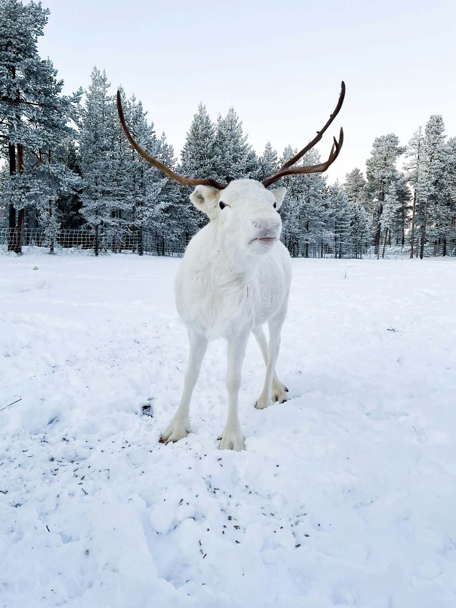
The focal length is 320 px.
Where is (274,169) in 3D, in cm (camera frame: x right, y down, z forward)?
(536, -1540, 3658)

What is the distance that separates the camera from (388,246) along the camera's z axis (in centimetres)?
5241

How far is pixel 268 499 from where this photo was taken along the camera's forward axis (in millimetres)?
2462

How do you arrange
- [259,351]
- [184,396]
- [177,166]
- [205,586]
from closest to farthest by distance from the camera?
[205,586] → [184,396] → [259,351] → [177,166]

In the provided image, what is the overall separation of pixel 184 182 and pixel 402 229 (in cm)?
5863

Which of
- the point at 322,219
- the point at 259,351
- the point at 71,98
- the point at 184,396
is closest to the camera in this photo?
the point at 184,396

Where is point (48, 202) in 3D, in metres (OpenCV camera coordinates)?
(-12.42, -7.01, 21.81)

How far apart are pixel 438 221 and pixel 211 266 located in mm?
46641

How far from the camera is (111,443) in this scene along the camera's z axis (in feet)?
9.98

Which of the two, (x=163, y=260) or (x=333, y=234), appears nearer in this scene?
(x=163, y=260)

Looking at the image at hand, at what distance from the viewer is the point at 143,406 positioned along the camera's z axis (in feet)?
12.5

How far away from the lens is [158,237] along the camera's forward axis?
34.1 m

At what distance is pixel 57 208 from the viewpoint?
31616 mm

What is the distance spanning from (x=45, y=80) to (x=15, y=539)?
26.2m

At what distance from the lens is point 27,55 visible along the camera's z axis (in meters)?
19.6

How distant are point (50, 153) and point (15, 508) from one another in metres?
26.3

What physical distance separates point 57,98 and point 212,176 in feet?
44.3

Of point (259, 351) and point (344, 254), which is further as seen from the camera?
point (344, 254)

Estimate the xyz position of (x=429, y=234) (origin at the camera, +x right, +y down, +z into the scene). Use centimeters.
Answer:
(2534, -881, 4062)

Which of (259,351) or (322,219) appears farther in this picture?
(322,219)

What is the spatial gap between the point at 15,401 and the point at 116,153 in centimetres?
2796

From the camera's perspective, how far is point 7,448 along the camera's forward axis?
2.80 metres

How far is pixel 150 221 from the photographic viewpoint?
92.1 ft
